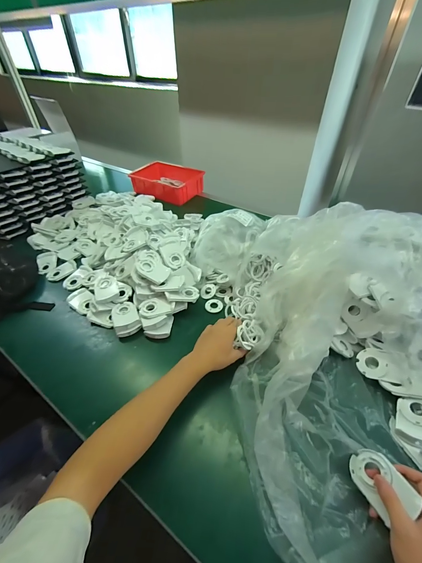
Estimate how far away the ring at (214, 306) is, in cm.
65.8
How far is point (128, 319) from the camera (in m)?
0.60
